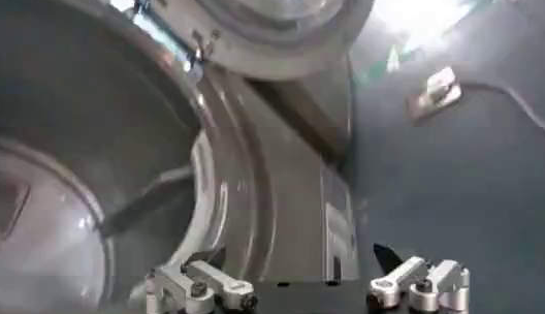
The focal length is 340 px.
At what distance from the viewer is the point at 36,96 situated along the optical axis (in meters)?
0.77

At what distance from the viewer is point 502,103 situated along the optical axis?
2.194 ft

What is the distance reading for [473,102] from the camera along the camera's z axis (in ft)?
2.39

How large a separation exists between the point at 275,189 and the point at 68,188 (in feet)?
2.13

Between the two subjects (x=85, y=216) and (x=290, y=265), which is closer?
(x=290, y=265)

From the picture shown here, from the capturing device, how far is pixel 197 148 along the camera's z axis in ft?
1.85

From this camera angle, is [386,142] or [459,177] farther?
[386,142]

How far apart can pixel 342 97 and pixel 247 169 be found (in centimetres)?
56.0

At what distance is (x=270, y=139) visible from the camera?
0.68m

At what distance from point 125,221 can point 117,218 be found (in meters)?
0.03

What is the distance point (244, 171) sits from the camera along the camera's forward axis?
57.1 centimetres

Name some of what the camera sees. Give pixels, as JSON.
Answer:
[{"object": "door", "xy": [267, 20]}]

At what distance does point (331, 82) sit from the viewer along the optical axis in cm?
102.6

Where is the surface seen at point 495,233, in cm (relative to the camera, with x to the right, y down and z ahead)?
(35.2, 12.1, 51.2)

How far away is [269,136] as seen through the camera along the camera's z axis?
68.5cm

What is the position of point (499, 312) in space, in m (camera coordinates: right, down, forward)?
(0.308, 0.211, 0.437)

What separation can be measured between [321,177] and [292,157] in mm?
93
